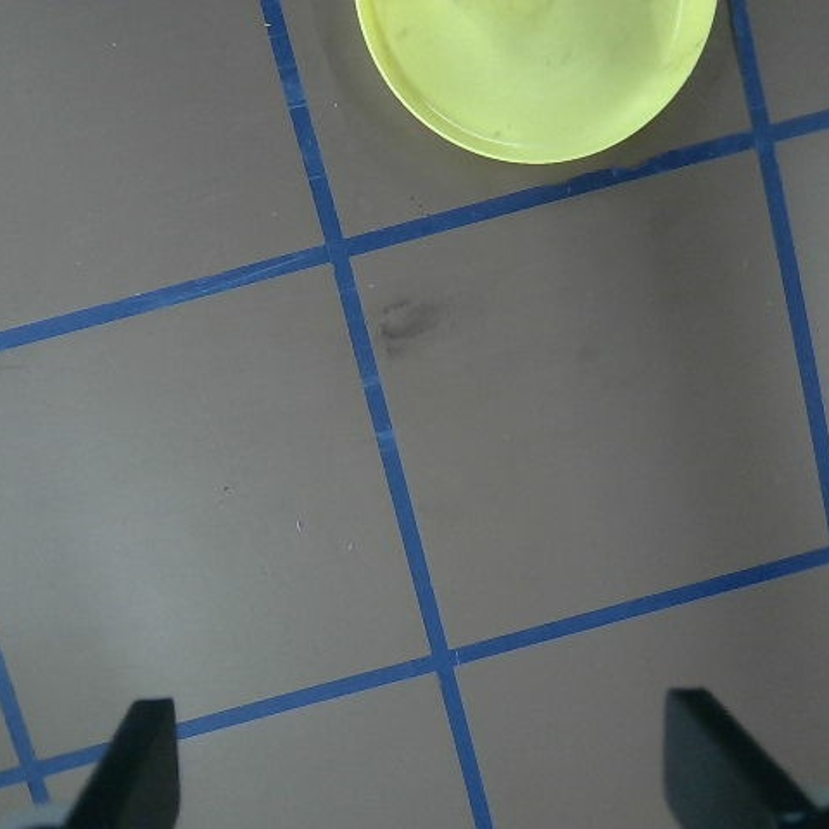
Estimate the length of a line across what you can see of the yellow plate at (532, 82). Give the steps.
Physical size ~ 15.2 cm
Opposite edges: (387, 82), (684, 82)
Apparent size = 684 - 387 = 297 px
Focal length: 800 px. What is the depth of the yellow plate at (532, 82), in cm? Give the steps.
Depth = focal length * physical size / apparent size = 800 * 15.2 / 297 = 40.9 cm
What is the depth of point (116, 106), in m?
0.415
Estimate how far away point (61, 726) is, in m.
0.457
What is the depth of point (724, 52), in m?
0.424
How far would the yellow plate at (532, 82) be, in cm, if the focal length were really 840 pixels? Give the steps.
Depth = focal length * physical size / apparent size = 840 * 15.2 / 297 = 43.0 cm
